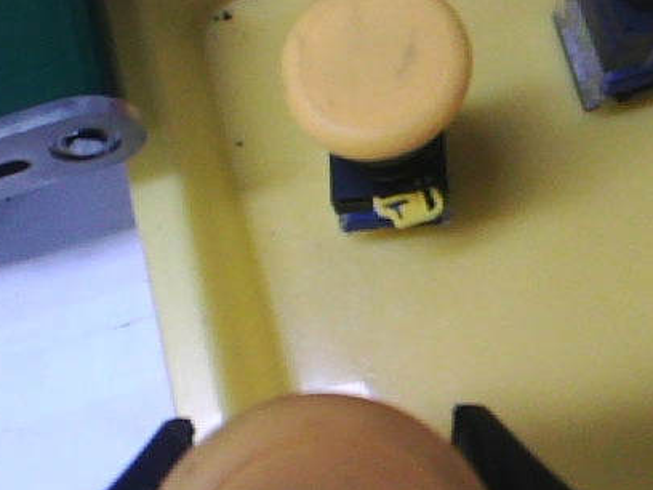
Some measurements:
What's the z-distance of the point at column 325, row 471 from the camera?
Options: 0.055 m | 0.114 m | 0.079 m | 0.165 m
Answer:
0.079 m
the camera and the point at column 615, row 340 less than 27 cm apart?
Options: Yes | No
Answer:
Yes
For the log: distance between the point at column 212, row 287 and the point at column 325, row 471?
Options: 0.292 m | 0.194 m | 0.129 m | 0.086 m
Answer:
0.129 m
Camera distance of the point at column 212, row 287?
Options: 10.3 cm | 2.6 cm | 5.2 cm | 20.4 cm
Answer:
20.4 cm
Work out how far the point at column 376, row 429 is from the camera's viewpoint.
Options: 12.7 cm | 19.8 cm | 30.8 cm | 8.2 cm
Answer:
8.2 cm
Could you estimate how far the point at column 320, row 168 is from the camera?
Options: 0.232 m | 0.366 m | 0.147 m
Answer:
0.232 m
